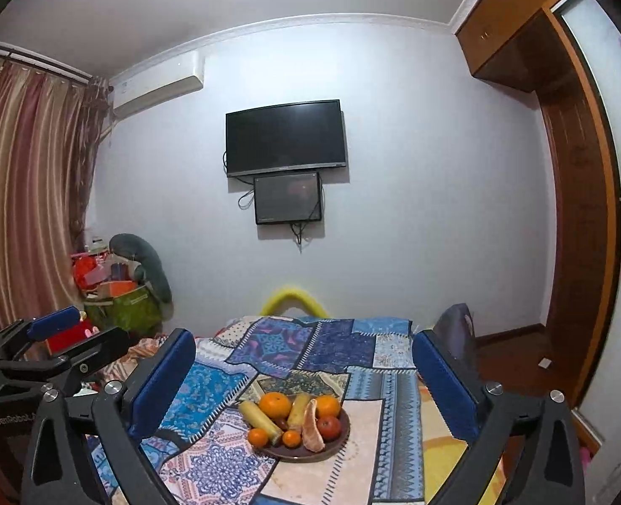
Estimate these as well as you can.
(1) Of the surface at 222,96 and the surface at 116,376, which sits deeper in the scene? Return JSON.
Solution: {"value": "surface at 222,96"}
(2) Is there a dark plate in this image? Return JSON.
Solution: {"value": true}
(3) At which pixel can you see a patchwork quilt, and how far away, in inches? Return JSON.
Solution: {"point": [209, 470], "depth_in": 12}
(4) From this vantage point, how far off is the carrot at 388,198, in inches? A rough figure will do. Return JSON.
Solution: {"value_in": null}
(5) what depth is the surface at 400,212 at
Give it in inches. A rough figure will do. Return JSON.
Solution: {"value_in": 60}
